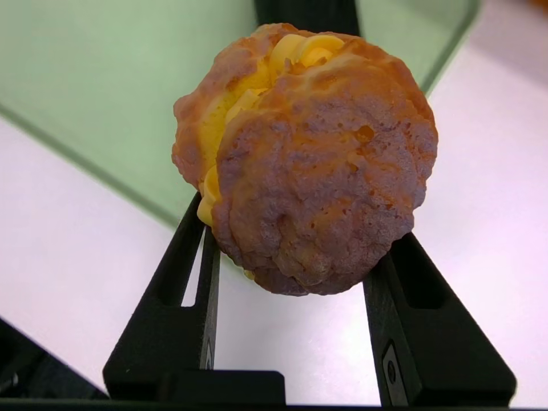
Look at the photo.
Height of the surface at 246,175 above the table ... 18.7cm.
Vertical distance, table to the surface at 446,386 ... 20.6cm.
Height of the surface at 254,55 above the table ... 17.3cm.
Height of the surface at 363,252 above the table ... 18.5cm.
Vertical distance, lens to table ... 27.9cm.
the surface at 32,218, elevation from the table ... 0.0cm.
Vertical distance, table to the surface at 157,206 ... 0.0cm.
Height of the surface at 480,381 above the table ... 20.5cm.
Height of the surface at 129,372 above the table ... 20.9cm.
